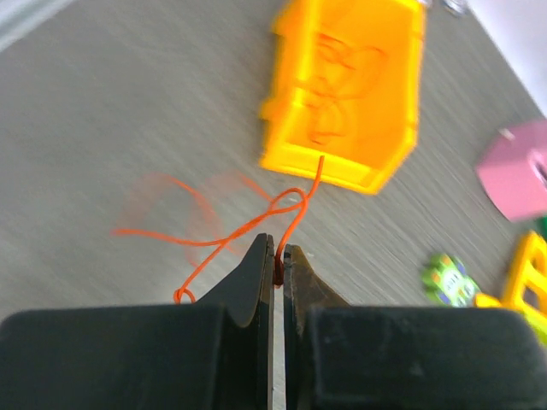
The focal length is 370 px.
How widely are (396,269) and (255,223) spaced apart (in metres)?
0.173

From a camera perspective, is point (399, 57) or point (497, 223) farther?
point (497, 223)

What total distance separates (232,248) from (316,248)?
8.6 centimetres

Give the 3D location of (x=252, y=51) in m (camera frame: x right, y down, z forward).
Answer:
(-0.020, -0.146, 0.353)

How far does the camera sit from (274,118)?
1.015ft

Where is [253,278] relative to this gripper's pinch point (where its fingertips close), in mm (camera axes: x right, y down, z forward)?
(-8, 1, -48)

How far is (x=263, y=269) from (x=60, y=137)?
0.792 ft

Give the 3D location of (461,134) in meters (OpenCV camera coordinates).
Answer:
(0.240, -0.090, 0.462)

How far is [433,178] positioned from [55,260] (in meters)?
0.393

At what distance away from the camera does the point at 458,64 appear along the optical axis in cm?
47.3

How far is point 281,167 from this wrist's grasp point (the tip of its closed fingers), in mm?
176

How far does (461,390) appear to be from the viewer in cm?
2.9

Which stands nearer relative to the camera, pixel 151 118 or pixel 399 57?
pixel 151 118

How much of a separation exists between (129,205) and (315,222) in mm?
170

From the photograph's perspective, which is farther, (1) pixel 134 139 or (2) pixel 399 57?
(2) pixel 399 57

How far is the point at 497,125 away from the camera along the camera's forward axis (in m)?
0.494

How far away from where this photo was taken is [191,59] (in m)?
0.328

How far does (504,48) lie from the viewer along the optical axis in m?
0.522

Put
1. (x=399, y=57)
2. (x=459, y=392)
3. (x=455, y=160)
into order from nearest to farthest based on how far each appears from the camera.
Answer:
(x=459, y=392) < (x=399, y=57) < (x=455, y=160)

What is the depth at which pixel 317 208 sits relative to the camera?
0.365 metres

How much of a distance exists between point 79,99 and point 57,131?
3.0 centimetres

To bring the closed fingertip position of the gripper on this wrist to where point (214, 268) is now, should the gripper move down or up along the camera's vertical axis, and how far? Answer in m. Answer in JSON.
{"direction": "down", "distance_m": 0.036}

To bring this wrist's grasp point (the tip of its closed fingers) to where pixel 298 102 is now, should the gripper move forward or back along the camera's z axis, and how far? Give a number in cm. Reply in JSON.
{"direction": "forward", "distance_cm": 13.0}

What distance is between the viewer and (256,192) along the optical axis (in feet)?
1.117

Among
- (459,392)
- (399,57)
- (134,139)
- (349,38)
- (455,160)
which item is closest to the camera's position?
(459,392)

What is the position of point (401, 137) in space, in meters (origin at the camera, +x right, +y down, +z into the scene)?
(0.113, -0.060, 0.323)

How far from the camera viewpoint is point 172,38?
0.323 m
